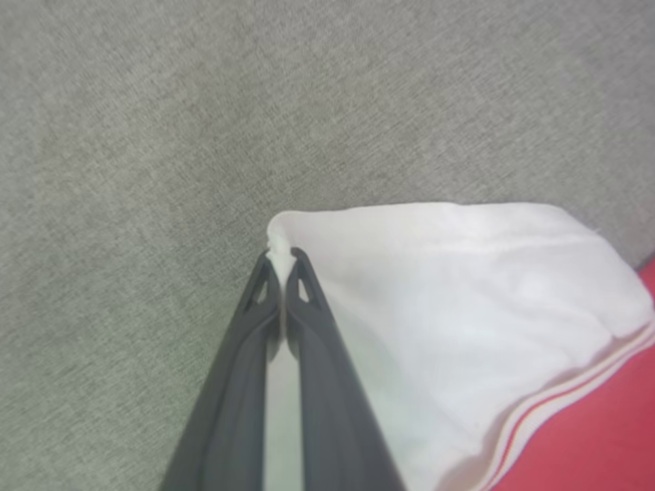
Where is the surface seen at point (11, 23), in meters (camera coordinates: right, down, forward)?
(-0.120, -0.085, 0.110)

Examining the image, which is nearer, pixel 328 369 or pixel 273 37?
pixel 328 369

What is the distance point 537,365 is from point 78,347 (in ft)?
0.545

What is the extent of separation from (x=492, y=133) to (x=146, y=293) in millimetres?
138

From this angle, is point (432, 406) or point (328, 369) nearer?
point (328, 369)

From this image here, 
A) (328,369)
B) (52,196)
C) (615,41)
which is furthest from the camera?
(615,41)

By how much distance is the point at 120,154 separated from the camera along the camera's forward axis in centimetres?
11.3

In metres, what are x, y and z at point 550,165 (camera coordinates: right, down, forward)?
(0.083, -0.030, 0.130)

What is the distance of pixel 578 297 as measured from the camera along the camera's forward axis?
0.128 meters

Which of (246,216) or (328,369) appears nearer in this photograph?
(328,369)

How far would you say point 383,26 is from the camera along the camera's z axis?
121 mm

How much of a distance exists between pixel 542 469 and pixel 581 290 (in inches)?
2.73

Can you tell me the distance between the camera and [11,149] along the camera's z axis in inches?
4.31

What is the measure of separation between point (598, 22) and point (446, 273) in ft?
0.379

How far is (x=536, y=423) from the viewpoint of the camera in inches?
5.14

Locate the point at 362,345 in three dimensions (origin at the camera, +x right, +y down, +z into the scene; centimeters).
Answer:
(1.2, 3.5, 12.3)

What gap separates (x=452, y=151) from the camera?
0.125 meters

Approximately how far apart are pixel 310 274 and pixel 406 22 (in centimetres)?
10.0

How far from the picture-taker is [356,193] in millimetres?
121

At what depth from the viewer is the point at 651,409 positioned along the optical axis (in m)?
0.138

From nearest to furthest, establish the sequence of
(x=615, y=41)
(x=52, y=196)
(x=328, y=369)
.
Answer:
(x=328, y=369), (x=52, y=196), (x=615, y=41)

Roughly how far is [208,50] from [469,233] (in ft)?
0.379

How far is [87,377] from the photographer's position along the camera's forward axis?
114 millimetres
